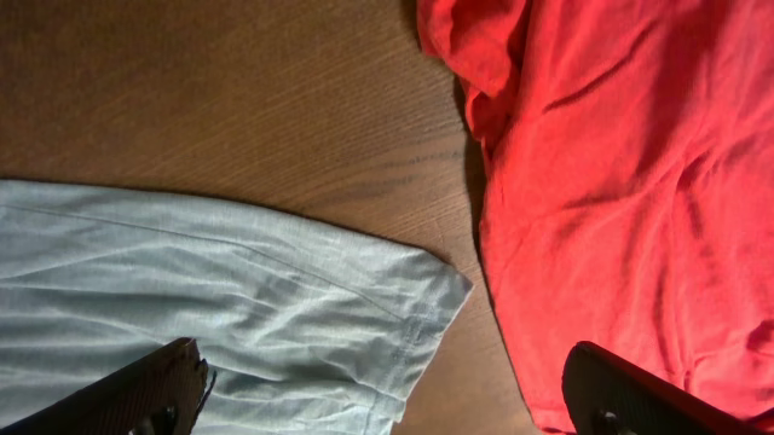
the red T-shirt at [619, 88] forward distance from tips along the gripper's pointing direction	14.7 centimetres
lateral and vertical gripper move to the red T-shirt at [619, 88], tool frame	Right: 12.5 centimetres / up: 4.7 centimetres
